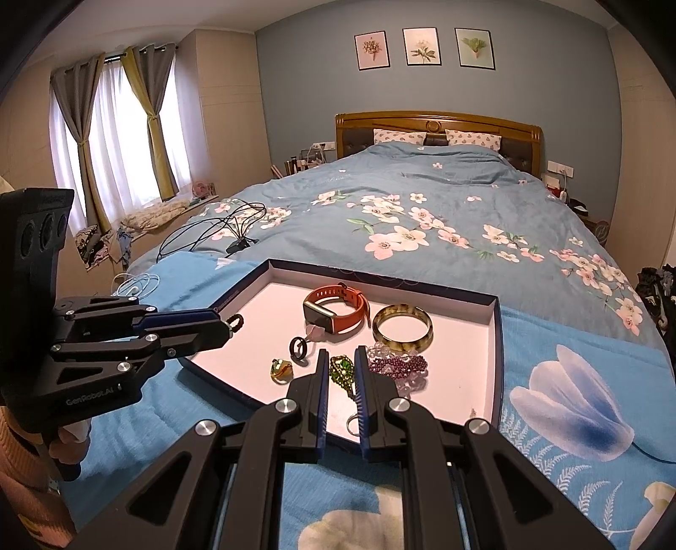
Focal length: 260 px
in this photo, which way does the shallow white-lined tray @ (463, 356) have to slide to end up at the orange watch: right or left? left
Is the orange watch too wide for a 3 cm grip? Return a boolean. True
